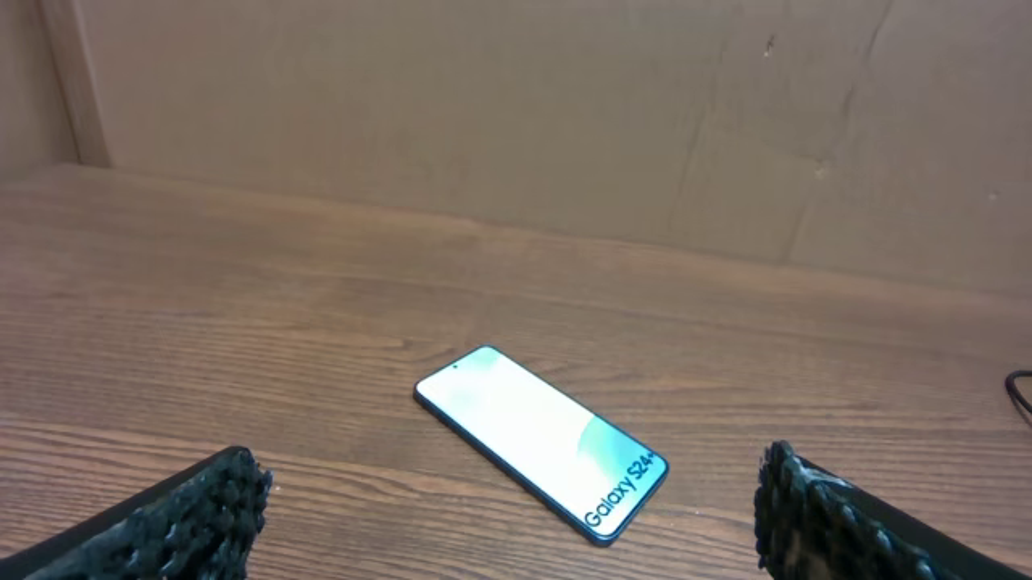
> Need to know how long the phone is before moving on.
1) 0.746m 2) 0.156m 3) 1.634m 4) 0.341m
2
